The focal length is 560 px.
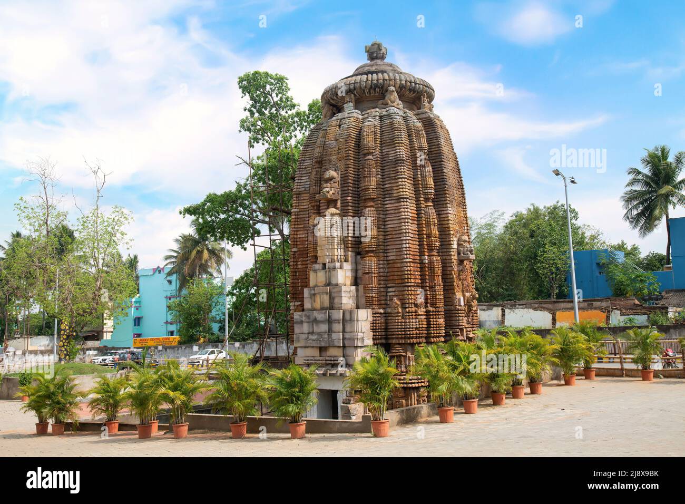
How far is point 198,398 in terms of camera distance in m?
24.1

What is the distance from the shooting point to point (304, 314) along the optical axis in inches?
652

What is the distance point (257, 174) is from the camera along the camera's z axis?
3059 centimetres

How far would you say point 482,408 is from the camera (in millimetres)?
15016

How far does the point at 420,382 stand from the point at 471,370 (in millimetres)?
2134

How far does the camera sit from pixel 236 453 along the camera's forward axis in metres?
10.8

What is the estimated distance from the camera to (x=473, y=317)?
18.9 metres

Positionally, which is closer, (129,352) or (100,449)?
(100,449)

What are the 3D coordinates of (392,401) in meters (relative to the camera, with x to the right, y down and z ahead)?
(1.42, 4.24, 15.88)

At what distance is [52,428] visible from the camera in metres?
15.5

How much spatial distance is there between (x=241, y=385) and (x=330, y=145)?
340 inches

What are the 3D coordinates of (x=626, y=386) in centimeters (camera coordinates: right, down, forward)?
(924, 438, 1825)

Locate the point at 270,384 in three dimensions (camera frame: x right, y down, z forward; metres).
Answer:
(-1.59, 2.90, 12.32)

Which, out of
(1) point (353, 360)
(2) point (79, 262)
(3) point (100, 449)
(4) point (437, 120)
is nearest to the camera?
(3) point (100, 449)

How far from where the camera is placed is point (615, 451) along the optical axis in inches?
355

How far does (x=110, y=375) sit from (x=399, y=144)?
62.1ft

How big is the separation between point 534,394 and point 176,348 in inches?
1323

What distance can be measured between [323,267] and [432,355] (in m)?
4.55

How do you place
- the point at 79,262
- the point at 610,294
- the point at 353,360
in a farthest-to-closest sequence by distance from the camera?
the point at 610,294, the point at 79,262, the point at 353,360

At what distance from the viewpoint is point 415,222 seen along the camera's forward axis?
55.6ft

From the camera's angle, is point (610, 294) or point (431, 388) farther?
point (610, 294)

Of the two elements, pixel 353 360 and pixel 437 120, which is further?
pixel 437 120
